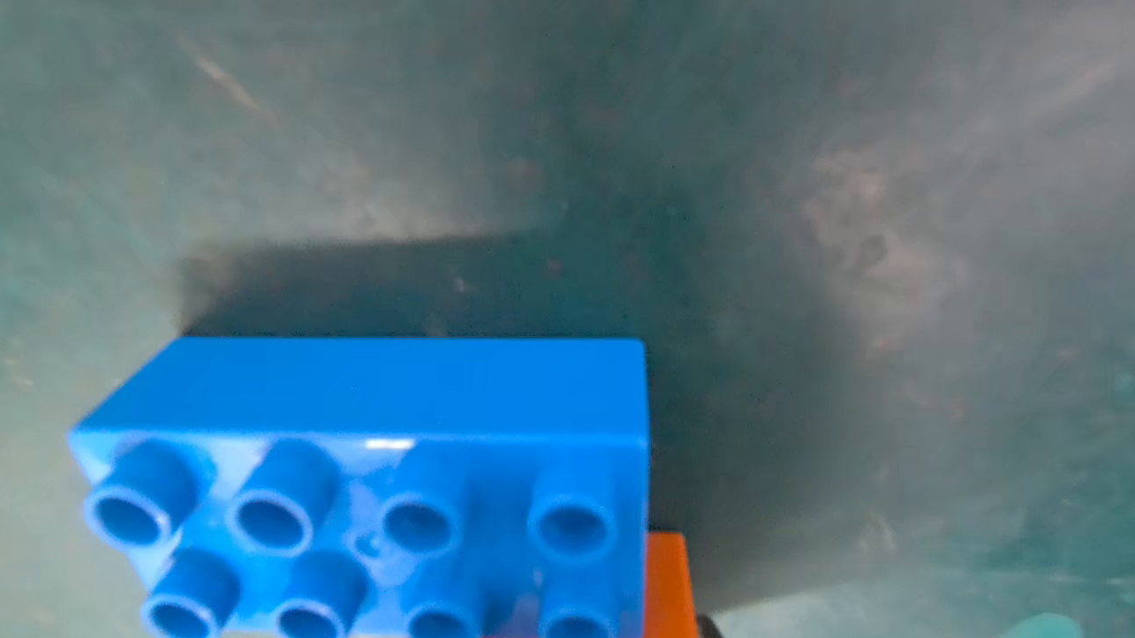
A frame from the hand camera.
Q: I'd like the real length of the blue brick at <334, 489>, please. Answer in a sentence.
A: That's around 61 mm.
